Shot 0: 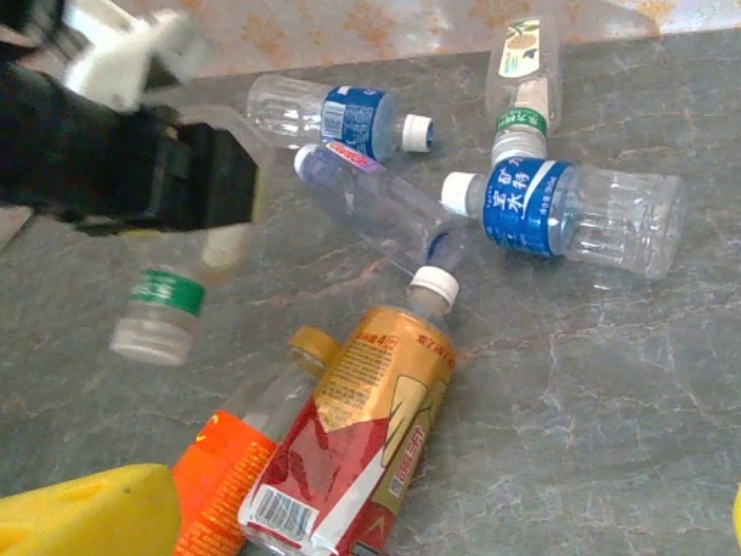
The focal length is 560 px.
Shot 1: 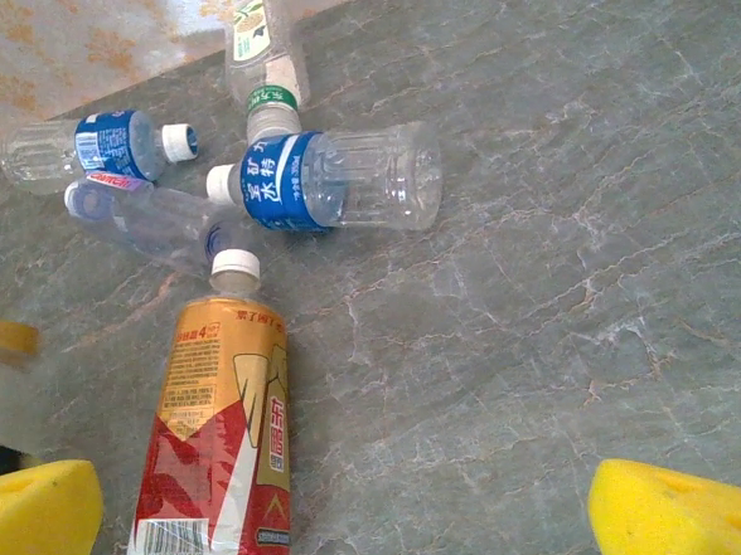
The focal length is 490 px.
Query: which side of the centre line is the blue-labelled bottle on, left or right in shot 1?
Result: Left
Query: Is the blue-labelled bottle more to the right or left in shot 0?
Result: Right
